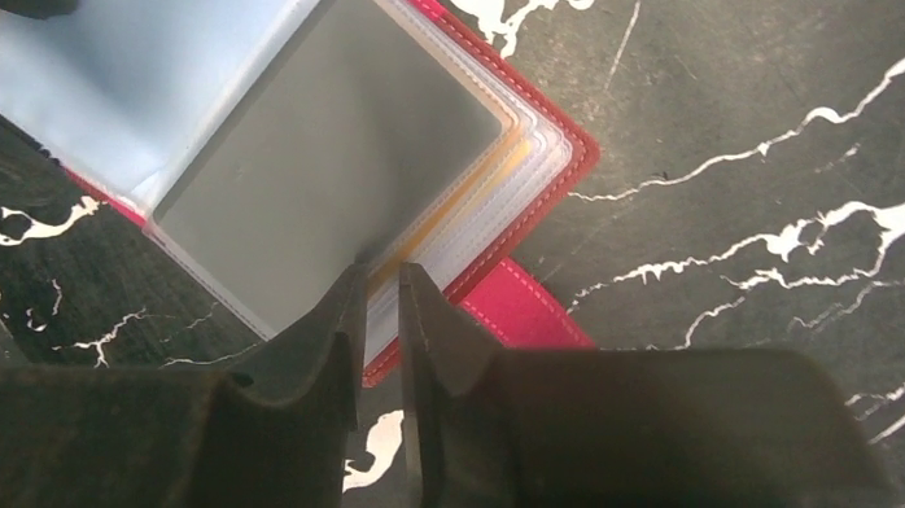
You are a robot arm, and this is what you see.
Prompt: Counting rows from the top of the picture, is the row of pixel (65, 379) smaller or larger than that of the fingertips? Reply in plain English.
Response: The row number is larger for pixel (65, 379).

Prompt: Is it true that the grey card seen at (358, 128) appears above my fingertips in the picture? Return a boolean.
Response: True.

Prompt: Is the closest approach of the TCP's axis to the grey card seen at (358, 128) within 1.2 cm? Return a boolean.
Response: false

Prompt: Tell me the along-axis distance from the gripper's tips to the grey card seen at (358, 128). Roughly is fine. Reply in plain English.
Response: Roughly 3 cm.

